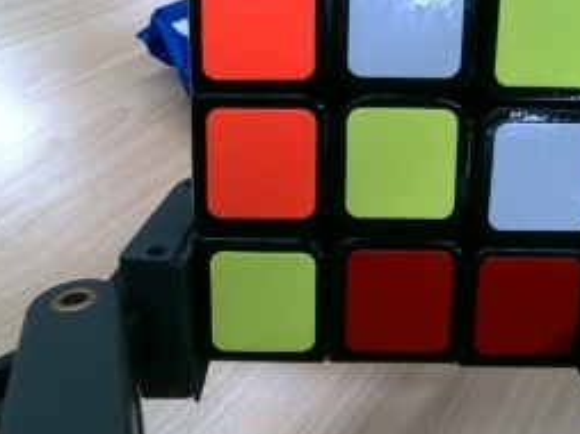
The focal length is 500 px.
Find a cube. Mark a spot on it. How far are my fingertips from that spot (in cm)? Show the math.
Where the fingertips would meet: pixel (367, 204), depth ≈ 11.2 cm
Cube: pixel (400, 151), depth ≈ 7.0 cm
Ahead = object depth − fingertip depth = 7.0 − 11.2 = -4.2 cm
Right of the fingertips ≈ 0.1 cm
Down from the fingertips ≈ -0.8 cm
Total distance = √(ahead² + right² + down²) = √((-4.2)² + 0.1² + (-0.8)²) = 4.3 cm
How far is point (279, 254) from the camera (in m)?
0.074
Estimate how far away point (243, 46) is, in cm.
6.9
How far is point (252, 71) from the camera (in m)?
0.070
